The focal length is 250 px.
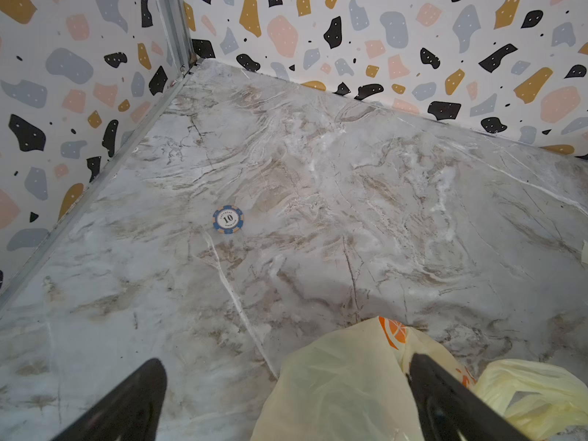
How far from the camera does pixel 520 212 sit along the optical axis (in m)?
0.389

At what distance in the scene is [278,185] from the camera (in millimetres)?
361

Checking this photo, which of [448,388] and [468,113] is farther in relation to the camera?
[468,113]

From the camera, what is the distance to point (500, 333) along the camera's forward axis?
288 millimetres

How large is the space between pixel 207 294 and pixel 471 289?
1.059ft

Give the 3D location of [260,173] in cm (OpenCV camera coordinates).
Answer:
(-5.0, -6.3, 36.8)

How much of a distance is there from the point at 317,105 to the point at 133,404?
0.476 metres

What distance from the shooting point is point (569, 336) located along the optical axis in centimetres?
29.6

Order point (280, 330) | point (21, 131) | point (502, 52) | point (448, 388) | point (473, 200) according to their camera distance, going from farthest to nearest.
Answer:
point (502, 52), point (473, 200), point (21, 131), point (280, 330), point (448, 388)

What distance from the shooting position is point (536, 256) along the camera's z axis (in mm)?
350

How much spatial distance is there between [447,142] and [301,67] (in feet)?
0.993

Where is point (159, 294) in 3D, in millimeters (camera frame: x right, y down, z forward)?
(-148, 77, 266)

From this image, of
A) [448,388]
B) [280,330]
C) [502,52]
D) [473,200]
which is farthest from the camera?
[502,52]

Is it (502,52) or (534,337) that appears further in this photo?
(502,52)

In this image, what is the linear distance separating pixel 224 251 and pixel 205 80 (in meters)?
0.330

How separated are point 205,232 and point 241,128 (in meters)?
0.187

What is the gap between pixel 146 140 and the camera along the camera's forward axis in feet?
1.230

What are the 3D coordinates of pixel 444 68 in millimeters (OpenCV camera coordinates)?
(262, -246, 451)

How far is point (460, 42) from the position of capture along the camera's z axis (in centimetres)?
41.9

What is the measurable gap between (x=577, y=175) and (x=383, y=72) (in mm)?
379

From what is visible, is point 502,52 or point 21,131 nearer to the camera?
point 21,131

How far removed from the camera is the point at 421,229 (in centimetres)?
35.1

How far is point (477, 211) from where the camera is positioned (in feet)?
1.247
